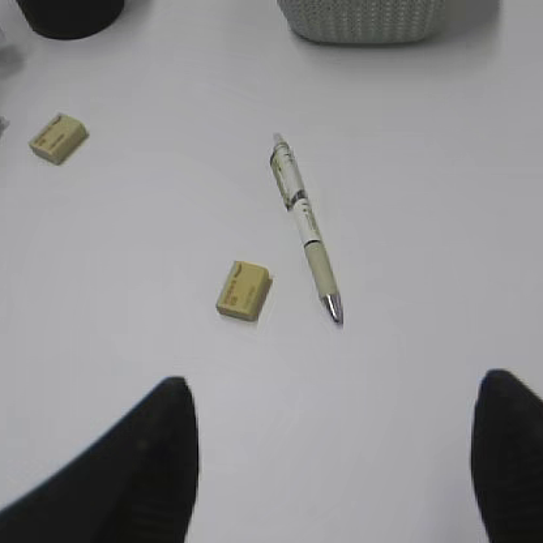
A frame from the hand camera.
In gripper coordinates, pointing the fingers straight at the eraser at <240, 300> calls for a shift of 5 cm to the left and 8 cm down.
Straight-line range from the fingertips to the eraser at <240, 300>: 25 cm.
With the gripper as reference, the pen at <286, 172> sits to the left.
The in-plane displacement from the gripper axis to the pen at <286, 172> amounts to 3 cm to the left and 3 cm down.
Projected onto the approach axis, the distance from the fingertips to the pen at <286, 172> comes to 31 cm.
